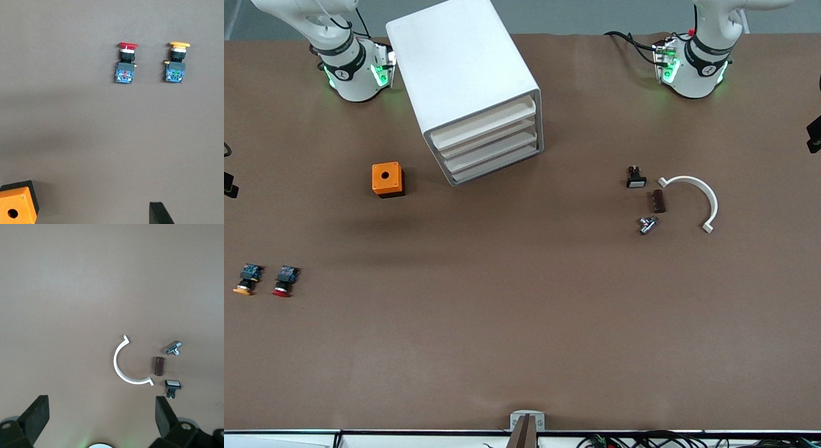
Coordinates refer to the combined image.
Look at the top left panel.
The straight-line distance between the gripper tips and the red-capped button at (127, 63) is 15 in.
